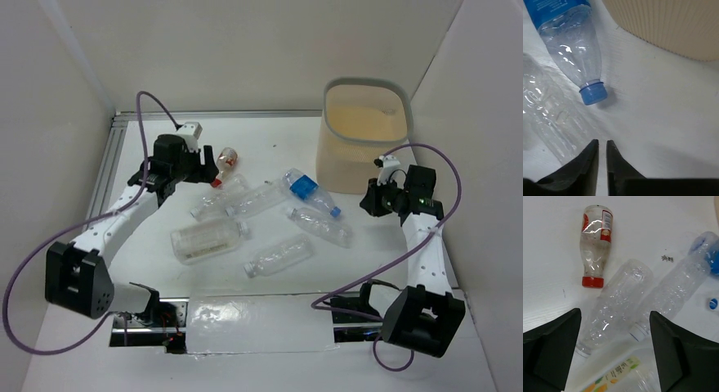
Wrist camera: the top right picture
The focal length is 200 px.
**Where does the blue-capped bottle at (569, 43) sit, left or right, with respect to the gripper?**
left

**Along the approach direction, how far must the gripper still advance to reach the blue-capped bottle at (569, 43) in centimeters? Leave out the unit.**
15.3

